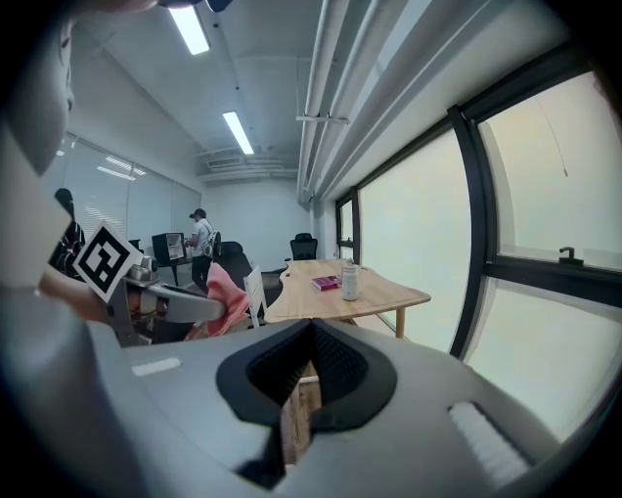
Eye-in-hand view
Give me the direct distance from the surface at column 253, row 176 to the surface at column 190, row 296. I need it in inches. 163.6in
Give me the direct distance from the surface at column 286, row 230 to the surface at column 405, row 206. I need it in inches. 122.7in
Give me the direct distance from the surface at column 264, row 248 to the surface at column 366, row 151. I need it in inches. 132.6in
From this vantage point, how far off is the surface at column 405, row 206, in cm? 116.9cm
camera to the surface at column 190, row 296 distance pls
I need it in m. 0.142m
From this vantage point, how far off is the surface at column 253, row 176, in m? 3.532m
